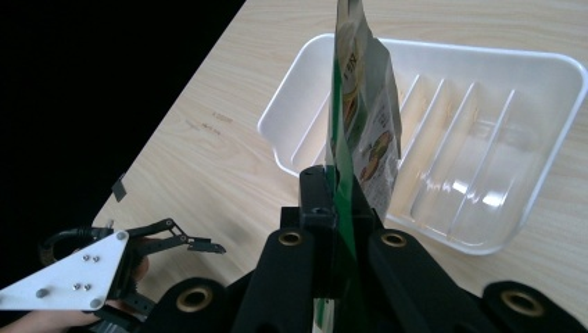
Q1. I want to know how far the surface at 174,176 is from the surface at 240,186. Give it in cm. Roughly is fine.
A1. About 14 cm, straight-line.

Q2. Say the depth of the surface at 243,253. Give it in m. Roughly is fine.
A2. It's about 0.37 m away.

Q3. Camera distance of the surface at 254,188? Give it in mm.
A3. About 397 mm from the camera.

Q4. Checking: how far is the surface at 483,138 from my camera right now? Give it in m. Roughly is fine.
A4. Its depth is about 0.29 m.

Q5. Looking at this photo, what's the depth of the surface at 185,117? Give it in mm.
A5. Close to 530 mm.

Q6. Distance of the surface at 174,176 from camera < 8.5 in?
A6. no

